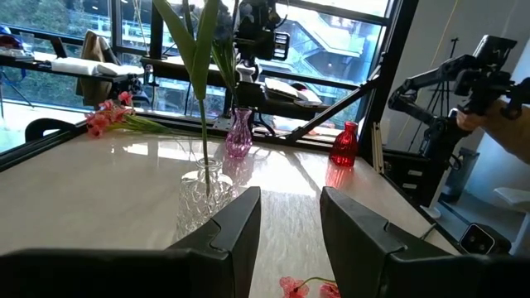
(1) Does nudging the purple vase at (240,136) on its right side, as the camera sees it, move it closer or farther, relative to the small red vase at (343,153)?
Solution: farther
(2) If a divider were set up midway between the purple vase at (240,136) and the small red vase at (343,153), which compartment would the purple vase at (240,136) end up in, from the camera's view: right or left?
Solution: left
